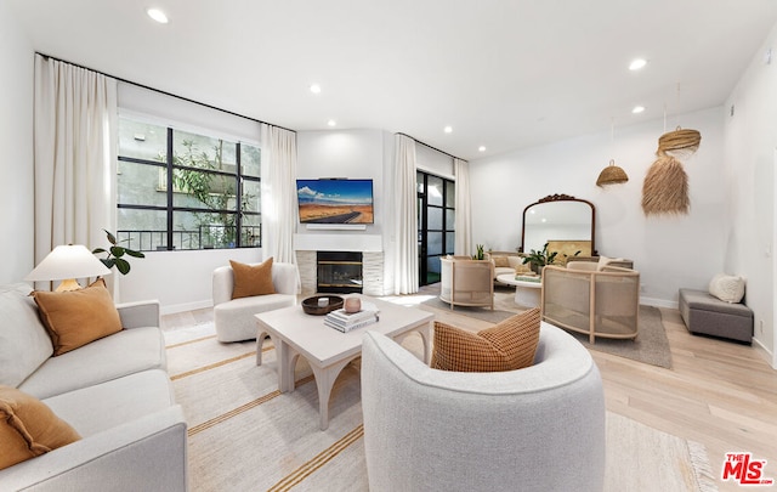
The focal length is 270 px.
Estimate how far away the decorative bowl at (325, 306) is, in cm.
220.1
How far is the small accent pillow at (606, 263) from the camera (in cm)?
398.6
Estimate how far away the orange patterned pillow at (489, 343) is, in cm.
91.8
